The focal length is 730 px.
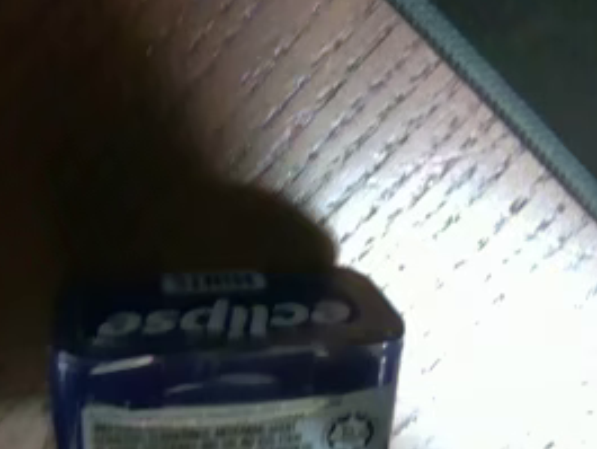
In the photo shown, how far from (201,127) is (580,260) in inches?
2.29

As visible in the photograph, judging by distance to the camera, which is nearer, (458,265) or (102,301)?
(102,301)

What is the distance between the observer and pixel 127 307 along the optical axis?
0.081 metres

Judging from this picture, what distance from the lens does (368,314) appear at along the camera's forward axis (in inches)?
3.26

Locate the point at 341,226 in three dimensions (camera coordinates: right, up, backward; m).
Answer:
(0.005, 0.000, -0.099)

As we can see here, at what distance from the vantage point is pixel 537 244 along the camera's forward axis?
10.8 centimetres

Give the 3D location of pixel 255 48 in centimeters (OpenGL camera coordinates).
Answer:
(-0.5, 2.1, -8.8)

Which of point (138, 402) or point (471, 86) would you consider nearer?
point (138, 402)

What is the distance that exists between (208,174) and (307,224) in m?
0.015

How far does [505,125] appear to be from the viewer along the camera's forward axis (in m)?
0.100

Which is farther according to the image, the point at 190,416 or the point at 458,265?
the point at 458,265

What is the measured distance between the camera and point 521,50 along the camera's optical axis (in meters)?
0.095

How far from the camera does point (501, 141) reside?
0.101 m

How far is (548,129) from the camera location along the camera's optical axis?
0.103 metres

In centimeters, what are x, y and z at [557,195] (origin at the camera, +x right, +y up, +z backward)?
(3.5, 0.4, -10.6)

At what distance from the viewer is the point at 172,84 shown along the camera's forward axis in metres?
0.087

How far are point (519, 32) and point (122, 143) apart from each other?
5.0cm

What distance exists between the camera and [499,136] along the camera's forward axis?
3.95 inches
